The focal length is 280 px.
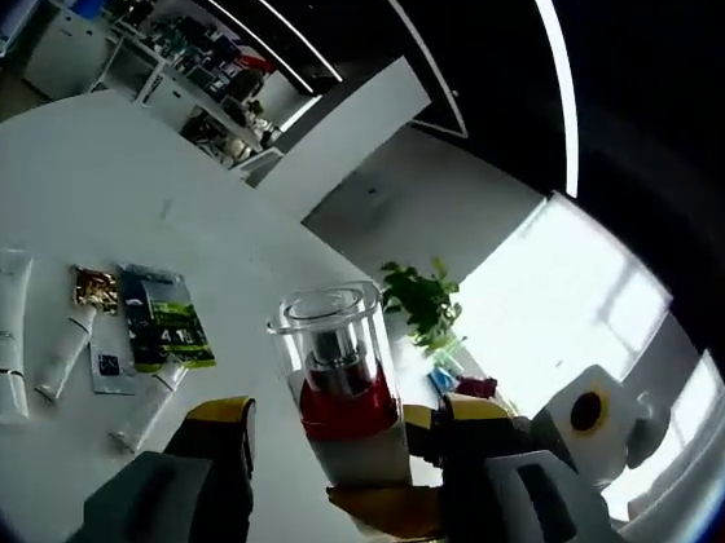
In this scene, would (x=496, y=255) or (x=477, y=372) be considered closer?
(x=477, y=372)

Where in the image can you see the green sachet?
[167, 332]

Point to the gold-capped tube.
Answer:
(74, 339)

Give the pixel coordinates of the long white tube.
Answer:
(5,332)

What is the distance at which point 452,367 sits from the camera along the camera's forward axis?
1555mm

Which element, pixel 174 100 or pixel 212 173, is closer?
pixel 212 173

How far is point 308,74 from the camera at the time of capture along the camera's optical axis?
496.4cm

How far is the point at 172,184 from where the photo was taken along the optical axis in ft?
1.697

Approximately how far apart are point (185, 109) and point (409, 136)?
3189mm

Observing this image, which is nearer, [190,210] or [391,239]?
[190,210]

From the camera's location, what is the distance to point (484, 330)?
2287 mm

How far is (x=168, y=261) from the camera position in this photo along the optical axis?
354 mm

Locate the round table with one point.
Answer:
(83, 197)

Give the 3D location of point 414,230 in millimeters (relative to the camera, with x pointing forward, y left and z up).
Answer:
(3051, -596, 461)

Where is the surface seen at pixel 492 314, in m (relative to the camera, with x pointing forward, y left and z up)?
(2.303, -1.201, -0.393)

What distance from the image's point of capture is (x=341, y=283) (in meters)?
1.086

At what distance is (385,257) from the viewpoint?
10.166ft

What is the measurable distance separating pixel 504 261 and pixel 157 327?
2735 mm

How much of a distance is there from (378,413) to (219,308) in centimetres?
38.3

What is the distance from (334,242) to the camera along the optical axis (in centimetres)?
358.5

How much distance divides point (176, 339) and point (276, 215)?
0.849 meters
